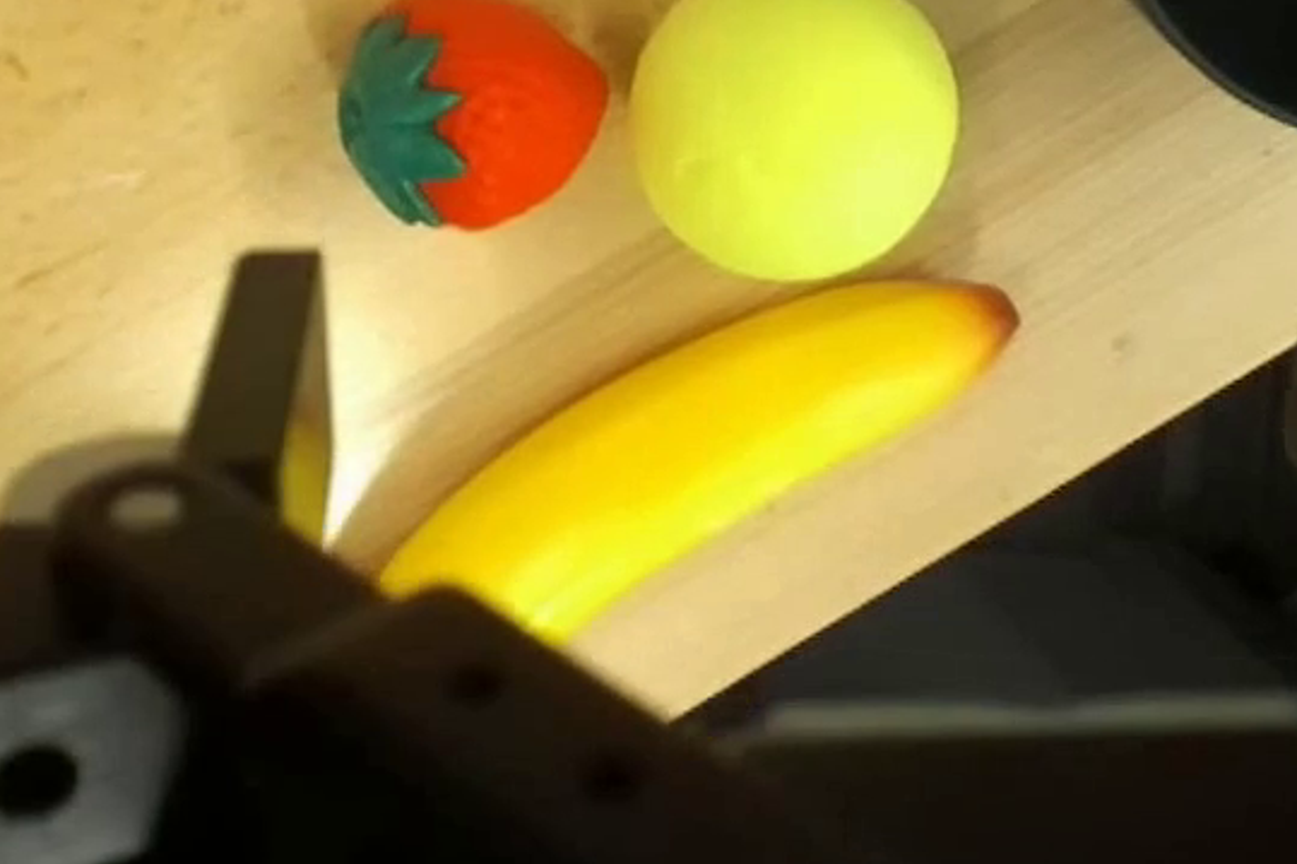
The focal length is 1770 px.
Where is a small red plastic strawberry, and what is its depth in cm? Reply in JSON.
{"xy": [472, 102], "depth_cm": 29.7}
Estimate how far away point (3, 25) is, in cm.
31.1
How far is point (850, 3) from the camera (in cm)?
30.3
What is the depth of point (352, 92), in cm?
31.0
